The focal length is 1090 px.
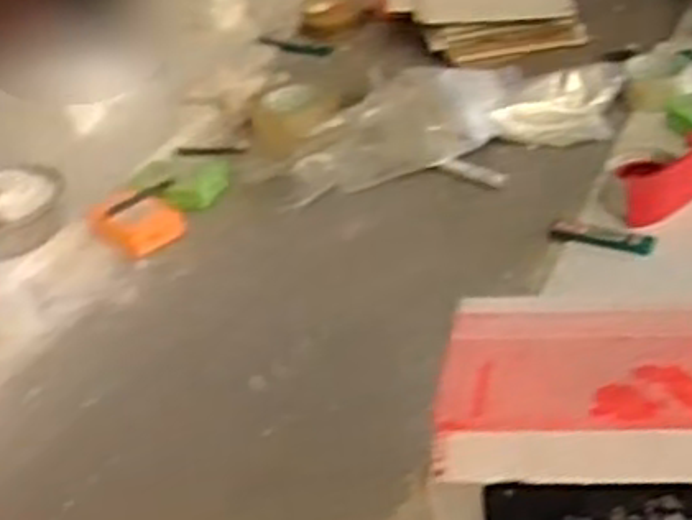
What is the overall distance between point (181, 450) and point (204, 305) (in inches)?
8.53

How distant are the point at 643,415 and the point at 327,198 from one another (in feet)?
2.569

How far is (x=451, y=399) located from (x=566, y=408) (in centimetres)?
6.1

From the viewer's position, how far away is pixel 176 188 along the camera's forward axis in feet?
4.371

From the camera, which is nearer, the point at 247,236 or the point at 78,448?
the point at 78,448

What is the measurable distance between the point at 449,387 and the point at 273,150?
0.876 meters

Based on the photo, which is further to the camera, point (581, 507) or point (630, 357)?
point (581, 507)

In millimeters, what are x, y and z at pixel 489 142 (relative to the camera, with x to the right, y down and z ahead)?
(176, -145, 1333)

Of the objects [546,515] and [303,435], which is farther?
[303,435]

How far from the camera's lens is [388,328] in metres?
1.079

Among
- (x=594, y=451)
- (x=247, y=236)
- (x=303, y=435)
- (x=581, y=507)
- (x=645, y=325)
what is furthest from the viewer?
(x=247, y=236)

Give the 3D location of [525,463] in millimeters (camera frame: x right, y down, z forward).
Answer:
(92, 104, 553)

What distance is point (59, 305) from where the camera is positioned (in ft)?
3.869

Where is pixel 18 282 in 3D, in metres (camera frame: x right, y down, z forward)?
(-0.316, 0.021, 1.189)

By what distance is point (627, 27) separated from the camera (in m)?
1.670

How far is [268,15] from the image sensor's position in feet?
6.144

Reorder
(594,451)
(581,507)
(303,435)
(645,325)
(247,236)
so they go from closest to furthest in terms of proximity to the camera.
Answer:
(594,451) → (645,325) → (581,507) → (303,435) → (247,236)

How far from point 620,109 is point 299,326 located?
0.523 meters

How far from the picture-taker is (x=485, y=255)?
45.94 inches

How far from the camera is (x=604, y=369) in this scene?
579mm

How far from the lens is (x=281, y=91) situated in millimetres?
1469

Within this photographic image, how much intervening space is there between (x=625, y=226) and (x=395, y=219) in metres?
0.265

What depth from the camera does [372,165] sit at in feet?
4.314
